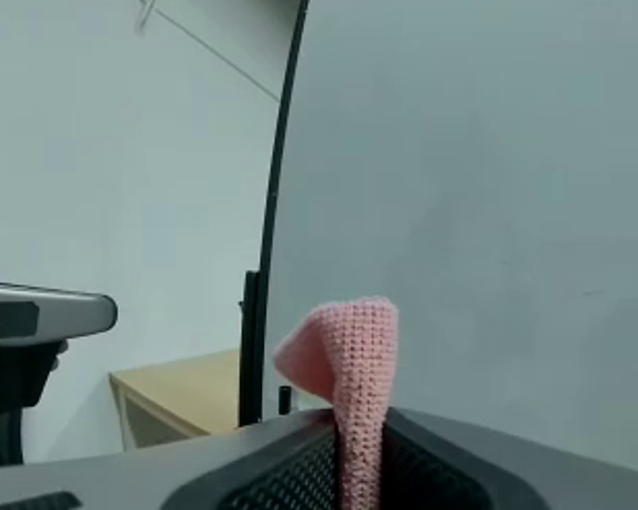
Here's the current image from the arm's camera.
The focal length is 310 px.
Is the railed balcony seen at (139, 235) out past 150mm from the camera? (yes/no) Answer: not visible
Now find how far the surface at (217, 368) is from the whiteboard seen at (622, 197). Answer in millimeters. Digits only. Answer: 1330
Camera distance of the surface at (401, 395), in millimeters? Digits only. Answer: 319
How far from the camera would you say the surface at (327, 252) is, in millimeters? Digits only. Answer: 391
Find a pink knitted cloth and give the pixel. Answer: (352, 442)
